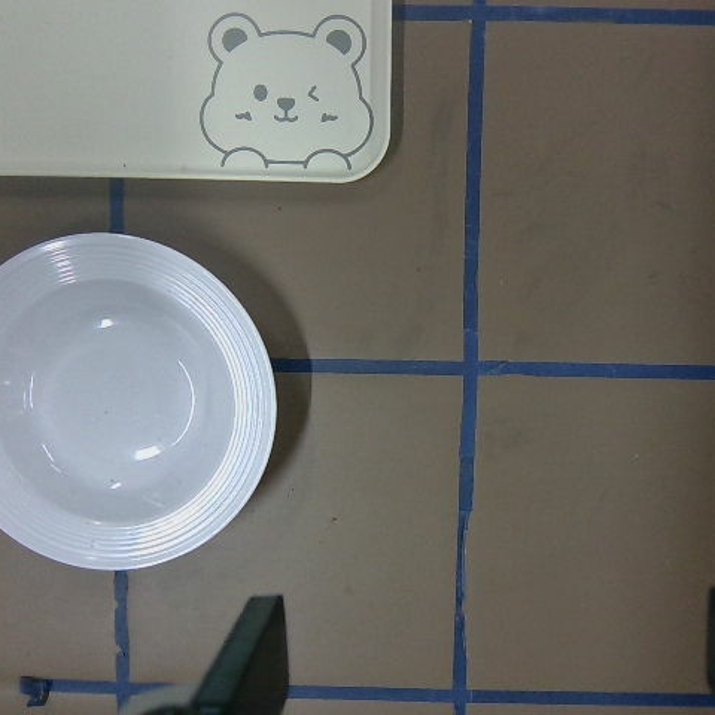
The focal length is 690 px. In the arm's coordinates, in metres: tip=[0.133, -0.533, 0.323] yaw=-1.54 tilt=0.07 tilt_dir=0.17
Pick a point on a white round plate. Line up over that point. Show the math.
White round plate: pixel (118, 388)
Going straight down, the gripper lands at: (465, 430)
Gap right in the image: about -0.239 m
Gap up in the image: about 0.035 m
Image right, in the arm's axes = (cos(yaw), sin(yaw)) = (cos(-1.54), sin(-1.54)) = (0.031, -1.000)
Image up, in the arm's axes = (-sin(yaw), cos(yaw)) = (1.000, 0.031)
Move = gap right * image right + gap up * image up = -0.239 * (0.031, -1.000) + 0.035 * (1.000, 0.031) = (0.028, 0.240) m
New position = tip + move = (0.133, -0.533) + (0.028, 0.240) = (0.161, -0.293) m
Distance to move = sqrt(0.028^2 + 0.240^2) = 0.242 m
Lined up already (within 0.02 m)? 0.242 >= 0.02, so no
